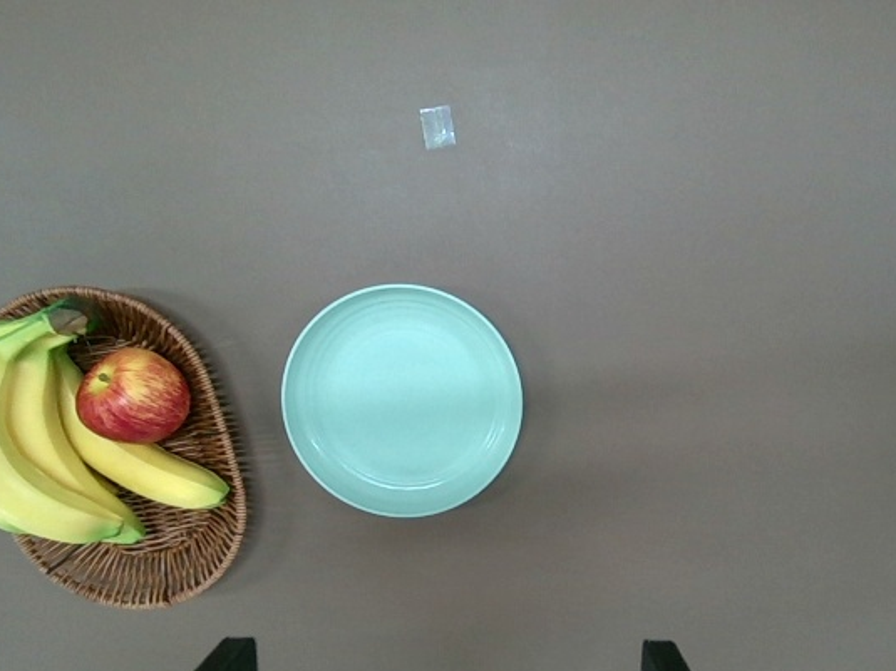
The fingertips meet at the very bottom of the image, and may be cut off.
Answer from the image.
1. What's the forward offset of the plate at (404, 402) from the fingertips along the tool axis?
39.5 centimeters
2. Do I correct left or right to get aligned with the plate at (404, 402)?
left
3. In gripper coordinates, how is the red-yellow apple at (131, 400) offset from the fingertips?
left 25.8 centimeters, up 4.0 centimeters and forward 31.9 centimeters
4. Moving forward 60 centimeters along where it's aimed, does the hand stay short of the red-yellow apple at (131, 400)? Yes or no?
no
